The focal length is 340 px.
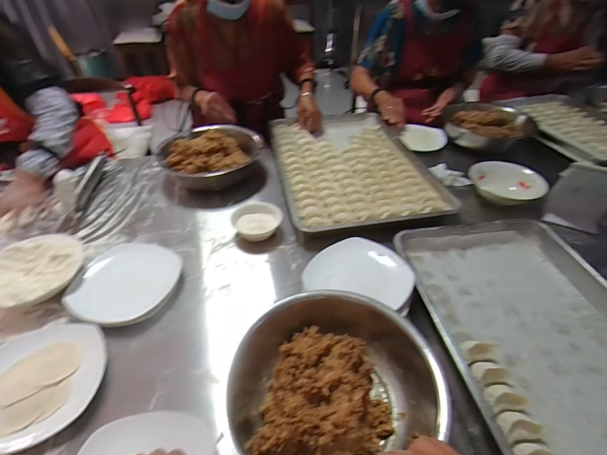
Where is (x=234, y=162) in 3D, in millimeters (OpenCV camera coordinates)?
(-174, -166, 852)

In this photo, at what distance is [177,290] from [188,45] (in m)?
0.82

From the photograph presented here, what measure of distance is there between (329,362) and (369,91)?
1.06 metres

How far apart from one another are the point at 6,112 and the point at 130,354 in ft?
2.65

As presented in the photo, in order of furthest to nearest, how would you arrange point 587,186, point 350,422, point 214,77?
point 214,77, point 587,186, point 350,422

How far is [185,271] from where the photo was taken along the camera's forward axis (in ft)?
2.19

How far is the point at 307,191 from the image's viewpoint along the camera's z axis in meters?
0.83

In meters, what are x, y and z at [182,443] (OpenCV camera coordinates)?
(-0.158, 0.282, 0.440)

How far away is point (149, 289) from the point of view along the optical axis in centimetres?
60.3

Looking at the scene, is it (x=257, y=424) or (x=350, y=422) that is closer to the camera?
(x=350, y=422)

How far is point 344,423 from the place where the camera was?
400 millimetres

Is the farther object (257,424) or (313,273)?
(313,273)

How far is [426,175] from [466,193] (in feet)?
0.38

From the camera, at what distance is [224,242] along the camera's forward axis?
2.446 ft

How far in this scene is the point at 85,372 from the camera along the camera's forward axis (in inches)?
19.70

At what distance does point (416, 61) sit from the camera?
4.026ft

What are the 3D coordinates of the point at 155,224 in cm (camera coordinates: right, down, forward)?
(-34.2, -0.7, 78.1)

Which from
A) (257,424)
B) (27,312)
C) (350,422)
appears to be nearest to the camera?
(350,422)

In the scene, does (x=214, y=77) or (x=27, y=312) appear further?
(x=214, y=77)

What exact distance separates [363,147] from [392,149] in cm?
8.5

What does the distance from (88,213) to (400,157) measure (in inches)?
32.21

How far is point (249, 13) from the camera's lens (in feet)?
3.35

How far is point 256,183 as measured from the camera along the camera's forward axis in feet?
2.90
